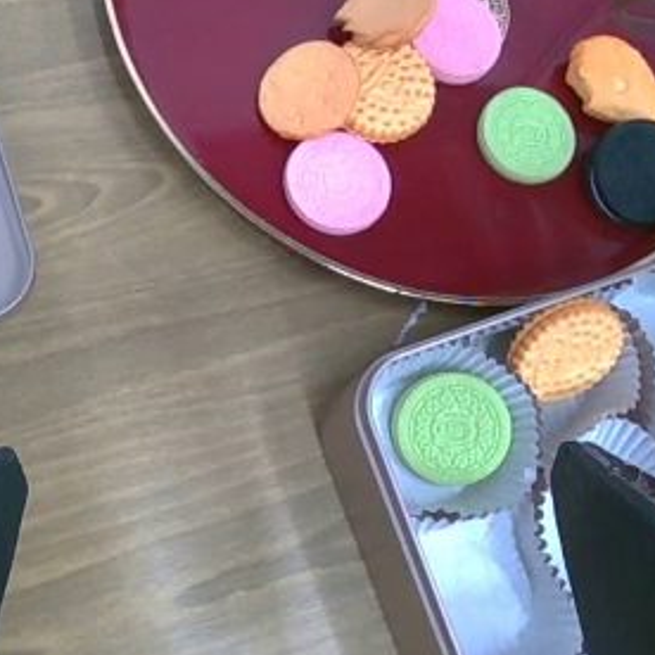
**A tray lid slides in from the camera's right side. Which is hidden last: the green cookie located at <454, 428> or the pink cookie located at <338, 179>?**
the pink cookie

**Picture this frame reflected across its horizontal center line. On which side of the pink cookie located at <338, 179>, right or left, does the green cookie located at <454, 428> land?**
right

